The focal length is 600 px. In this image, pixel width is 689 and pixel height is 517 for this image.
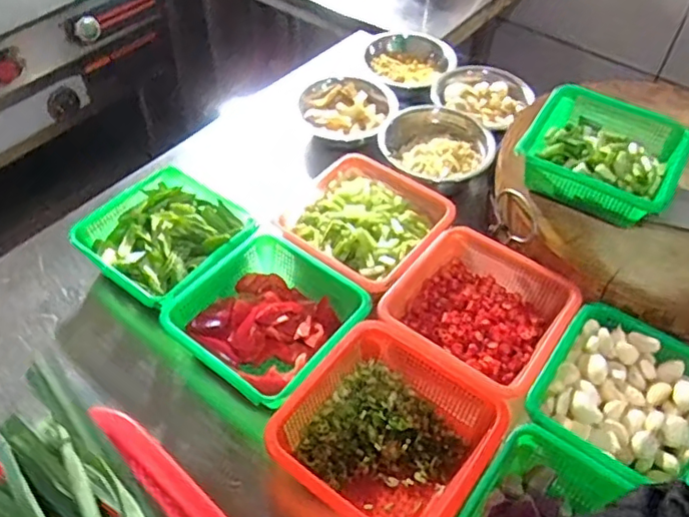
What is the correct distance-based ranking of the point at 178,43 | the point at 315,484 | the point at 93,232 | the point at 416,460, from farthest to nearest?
the point at 178,43 > the point at 93,232 > the point at 416,460 > the point at 315,484

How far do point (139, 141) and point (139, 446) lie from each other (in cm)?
147.1

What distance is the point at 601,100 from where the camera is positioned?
0.746 metres

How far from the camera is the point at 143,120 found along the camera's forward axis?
5.747 feet

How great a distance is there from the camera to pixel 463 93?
924 mm

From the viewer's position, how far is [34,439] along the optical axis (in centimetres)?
46.7

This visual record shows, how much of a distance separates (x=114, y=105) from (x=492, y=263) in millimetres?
1349

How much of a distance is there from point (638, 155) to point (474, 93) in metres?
0.293

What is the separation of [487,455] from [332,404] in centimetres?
15.6

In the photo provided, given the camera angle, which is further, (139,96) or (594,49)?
(139,96)

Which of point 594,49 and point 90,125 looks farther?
point 90,125

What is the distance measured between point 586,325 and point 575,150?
216mm

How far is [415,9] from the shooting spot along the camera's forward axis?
3.976 feet

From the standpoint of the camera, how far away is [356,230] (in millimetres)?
699

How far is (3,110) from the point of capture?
4.343ft

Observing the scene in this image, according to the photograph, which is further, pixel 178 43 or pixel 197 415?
pixel 178 43

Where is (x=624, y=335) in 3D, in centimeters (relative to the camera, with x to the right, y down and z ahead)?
(29.1, 8.0, 62.3)

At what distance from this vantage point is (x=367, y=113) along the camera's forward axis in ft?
2.924

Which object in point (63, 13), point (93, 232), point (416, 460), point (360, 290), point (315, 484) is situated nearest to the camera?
point (315, 484)

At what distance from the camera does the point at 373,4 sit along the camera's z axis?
1267mm

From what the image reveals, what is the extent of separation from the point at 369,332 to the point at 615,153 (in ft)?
1.198

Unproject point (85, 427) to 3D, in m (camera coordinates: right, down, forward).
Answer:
(-0.200, 0.130, 0.463)

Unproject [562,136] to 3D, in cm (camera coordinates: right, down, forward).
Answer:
(26.8, -15.0, 73.6)
